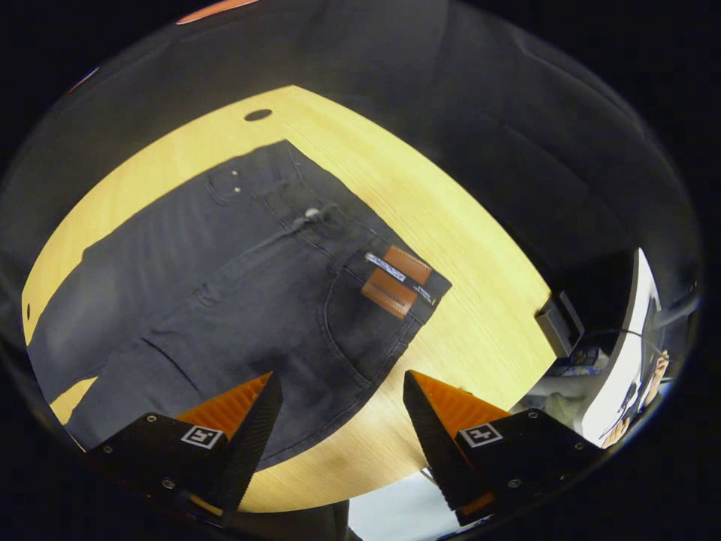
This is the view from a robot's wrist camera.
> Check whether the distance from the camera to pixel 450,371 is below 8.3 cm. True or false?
False.
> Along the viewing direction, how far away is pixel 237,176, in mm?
259 mm.
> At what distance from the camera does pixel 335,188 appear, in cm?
26.6 cm.
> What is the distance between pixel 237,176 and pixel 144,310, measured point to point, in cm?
21.7 cm.
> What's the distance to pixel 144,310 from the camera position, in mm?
175 mm.
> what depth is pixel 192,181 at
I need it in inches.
10.0 in.
